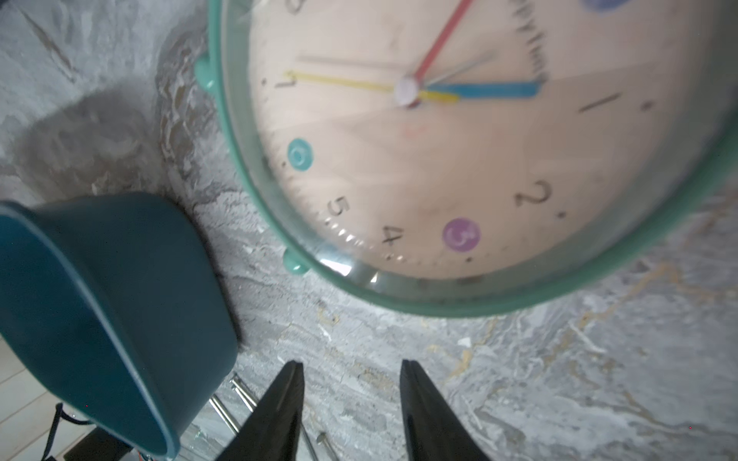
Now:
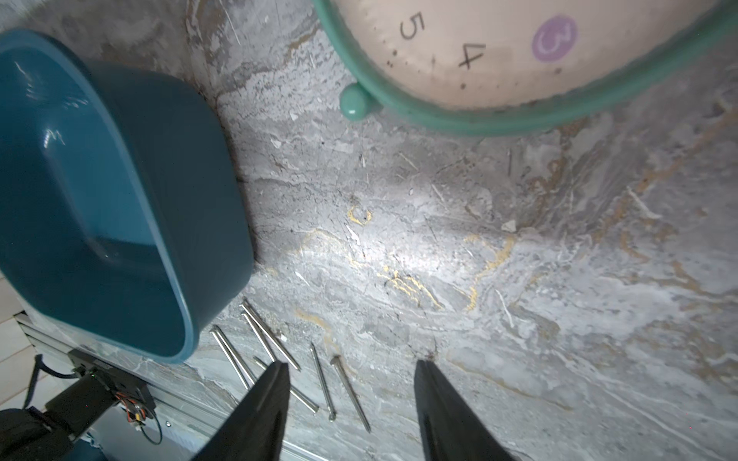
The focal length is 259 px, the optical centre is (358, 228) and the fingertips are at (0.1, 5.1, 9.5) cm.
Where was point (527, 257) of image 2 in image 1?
[485, 371]
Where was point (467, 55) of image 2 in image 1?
[388, 235]
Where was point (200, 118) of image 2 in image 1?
[176, 235]
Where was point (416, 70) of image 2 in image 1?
[347, 240]
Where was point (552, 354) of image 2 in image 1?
[521, 457]
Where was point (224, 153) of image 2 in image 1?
[202, 255]
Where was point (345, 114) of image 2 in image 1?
[292, 267]
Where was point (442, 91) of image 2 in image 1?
[371, 259]
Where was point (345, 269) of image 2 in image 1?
[321, 359]
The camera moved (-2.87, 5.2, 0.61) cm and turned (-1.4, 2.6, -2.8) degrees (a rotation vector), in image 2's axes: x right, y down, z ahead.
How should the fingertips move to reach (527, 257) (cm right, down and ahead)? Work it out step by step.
Match in image 1: (485, 371)
Lens distortion: small
Corrected for the turn = (485, 371) rotated by (1.4, -2.6, 2.8) degrees = (463, 366)
Shift in y = 366 - 257 = 109 px
Pixels from centre = 366 - 228 = 138 px
Depth = (focal length * move down - pixels from centre * move ahead) / shift = (259 * 5.2 - 138 * 0.61) / 109 = (1346.8 - 84.18) / 109 = 1262.62 / 109 = 11.6 cm
Right of the camera = (x - centre x) * depth / focal length = (527 - 358) * 11.6 / 259 = 7.6 cm
Down from the camera = (y - centre y) * depth / focal length = (257 - 228) * 11.6 / 259 = 1.3 cm
From the fingertips = (right, down, depth) - fingertips = (7.6, 1.3, 11.6) - (0.1, 5.1, 9.5) = (7.5, -3.8, 2.1) cm
Between the fingers? no
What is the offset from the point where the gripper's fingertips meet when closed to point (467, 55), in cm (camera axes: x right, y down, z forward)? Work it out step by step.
Match in image 1: (388, 235)
Lens distortion: small
Corrected for the turn = (388, 235) rotated by (1.4, -2.6, 2.8) degrees = (376, 230)
Shift in y = 230 - 55 = 175 px
Pixels from centre = 230 - 228 = 2 px
Depth = (focal length * move down - pixels from centre * move ahead) / shift = (259 * 5.2 - 2 * 0.61) / 175 = (1346.8 - 1.22) / 175 = 1345.58 / 175 = 7.7 cm
Right of the camera: about 3.3 cm
Down from the camera: about -4.8 cm
From the fingertips = (right, down, depth) - fingertips = (3.3, -4.8, 7.7) - (0.1, 5.1, 9.5) = (3.2, -9.9, -1.8) cm
Between the fingers? no
